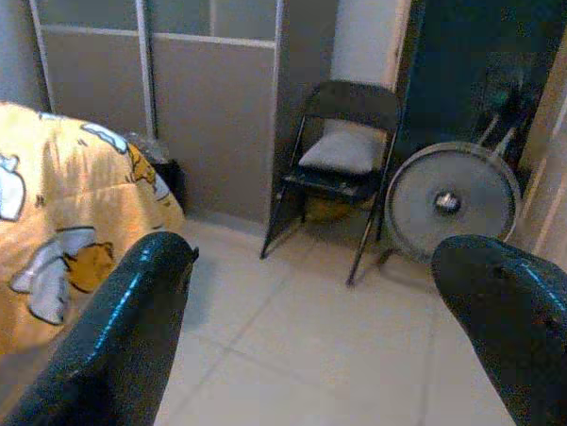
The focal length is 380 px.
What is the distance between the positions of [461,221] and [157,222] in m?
1.024

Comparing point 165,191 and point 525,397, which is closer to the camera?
point 525,397

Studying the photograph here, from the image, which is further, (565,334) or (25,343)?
(25,343)

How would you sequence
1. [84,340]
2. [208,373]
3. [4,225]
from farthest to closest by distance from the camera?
1. [208,373]
2. [4,225]
3. [84,340]

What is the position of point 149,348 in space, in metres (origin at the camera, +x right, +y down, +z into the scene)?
(-0.025, 0.026, 0.072)

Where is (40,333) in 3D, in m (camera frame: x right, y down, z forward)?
(-0.443, 0.220, 0.699)

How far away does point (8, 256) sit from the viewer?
25.14 inches

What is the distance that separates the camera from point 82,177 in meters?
0.801

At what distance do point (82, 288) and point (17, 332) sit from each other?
0.157 meters

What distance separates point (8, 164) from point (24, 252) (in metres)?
0.164

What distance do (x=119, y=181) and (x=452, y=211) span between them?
109.3 cm

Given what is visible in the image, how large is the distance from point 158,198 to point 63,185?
32.0 cm

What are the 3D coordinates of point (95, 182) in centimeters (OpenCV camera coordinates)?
(-40.5, -6.4, 83.0)

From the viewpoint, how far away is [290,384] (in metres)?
0.967

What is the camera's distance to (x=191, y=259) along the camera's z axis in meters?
0.101

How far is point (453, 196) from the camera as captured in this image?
53.69 inches

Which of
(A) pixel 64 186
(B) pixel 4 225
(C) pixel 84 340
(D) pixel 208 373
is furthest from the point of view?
(D) pixel 208 373

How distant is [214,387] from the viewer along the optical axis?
3.099 feet

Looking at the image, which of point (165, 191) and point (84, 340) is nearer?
point (84, 340)

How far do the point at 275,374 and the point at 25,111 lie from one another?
2.945 ft

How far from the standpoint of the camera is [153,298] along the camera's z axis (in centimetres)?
7.4

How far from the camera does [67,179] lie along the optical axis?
767mm

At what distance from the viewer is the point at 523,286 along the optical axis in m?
0.070
